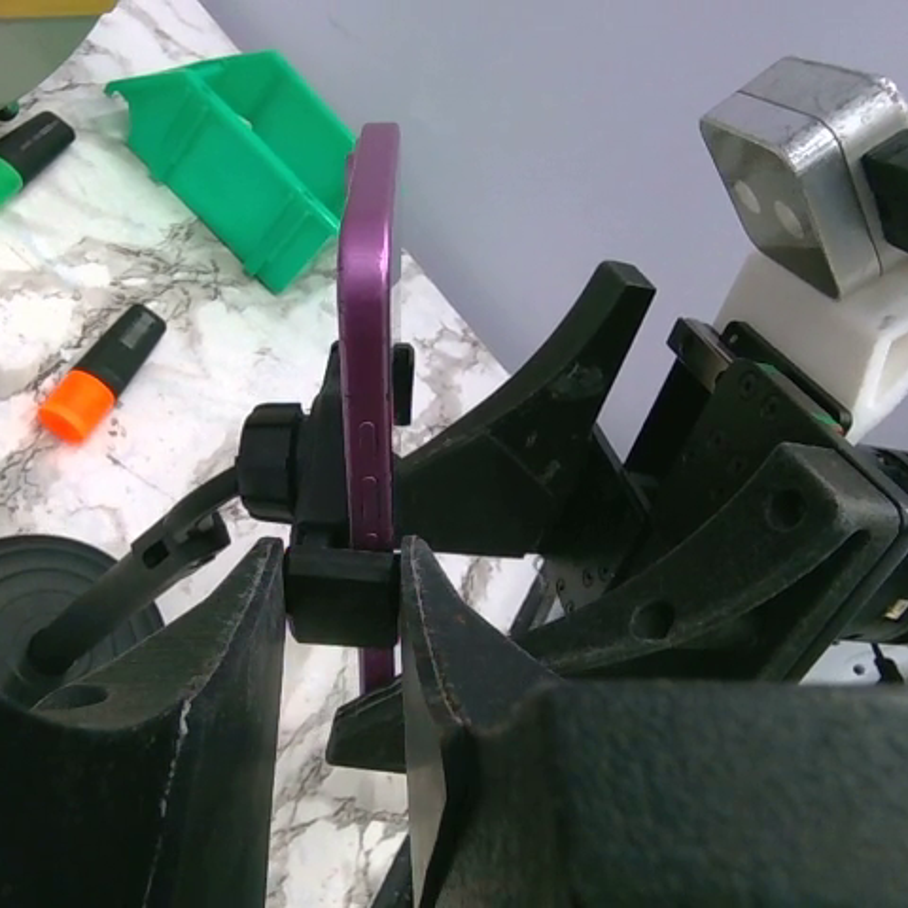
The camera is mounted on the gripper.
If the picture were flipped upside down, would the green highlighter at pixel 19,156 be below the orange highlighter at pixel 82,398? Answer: yes
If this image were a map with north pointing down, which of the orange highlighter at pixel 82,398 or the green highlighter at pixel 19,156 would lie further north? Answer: the orange highlighter
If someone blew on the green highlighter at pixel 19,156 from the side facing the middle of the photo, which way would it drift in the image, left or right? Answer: left
